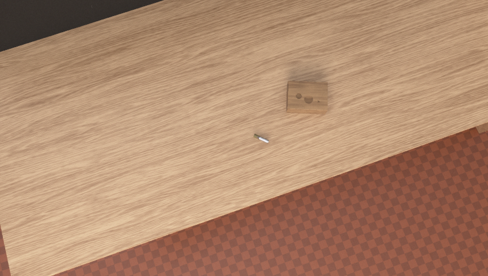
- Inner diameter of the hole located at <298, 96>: 17mm
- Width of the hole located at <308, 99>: 24mm
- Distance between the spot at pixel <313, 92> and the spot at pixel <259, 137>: 195mm
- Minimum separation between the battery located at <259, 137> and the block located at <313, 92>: 96mm
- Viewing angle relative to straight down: 12 degrees
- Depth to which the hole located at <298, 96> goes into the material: 7mm
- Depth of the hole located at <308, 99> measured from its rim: 8mm
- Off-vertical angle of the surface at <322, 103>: 90 degrees
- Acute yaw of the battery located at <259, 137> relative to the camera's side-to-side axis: 25 degrees
